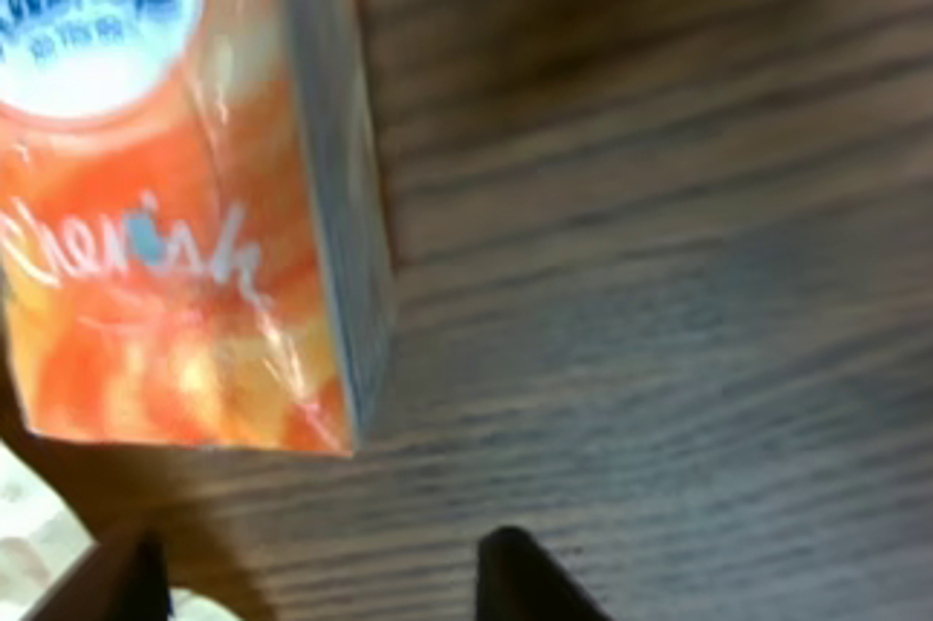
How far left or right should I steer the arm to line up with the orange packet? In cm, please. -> left by 2.3 cm
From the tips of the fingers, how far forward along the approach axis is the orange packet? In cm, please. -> about 3.1 cm
